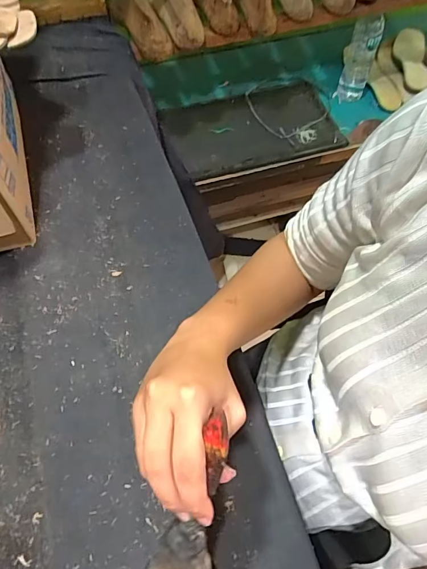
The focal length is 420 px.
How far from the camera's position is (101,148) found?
0.627m

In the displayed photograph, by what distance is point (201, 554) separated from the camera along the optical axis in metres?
0.273

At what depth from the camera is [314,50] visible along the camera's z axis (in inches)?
44.41

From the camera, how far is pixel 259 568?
37.7cm

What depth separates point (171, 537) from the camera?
0.277m

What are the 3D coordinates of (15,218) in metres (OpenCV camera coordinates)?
(-0.235, -0.078, 0.501)

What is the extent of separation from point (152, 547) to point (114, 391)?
0.151m

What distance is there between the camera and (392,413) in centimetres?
27.6

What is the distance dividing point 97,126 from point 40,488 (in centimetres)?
50.3

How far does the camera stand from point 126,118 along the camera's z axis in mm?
653

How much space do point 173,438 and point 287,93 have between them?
0.995 meters

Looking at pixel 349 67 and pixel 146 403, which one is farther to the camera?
pixel 349 67

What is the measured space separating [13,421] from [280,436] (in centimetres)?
28.4

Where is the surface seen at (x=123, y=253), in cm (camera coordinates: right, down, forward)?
(-11.5, -4.0, 54.1)

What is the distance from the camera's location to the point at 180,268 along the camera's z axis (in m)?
0.527

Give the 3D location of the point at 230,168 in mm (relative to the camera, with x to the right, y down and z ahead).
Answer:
(39, -259, 942)

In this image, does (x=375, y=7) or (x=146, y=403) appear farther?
(x=375, y=7)

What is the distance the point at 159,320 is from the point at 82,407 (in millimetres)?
126

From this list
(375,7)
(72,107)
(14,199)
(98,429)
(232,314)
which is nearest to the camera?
(232,314)

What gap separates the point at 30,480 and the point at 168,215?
1.119ft

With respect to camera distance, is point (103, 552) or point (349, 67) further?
point (349, 67)

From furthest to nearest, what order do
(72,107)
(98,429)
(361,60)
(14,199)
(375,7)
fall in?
(361,60) > (375,7) > (72,107) > (14,199) > (98,429)

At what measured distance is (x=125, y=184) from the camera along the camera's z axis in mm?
595
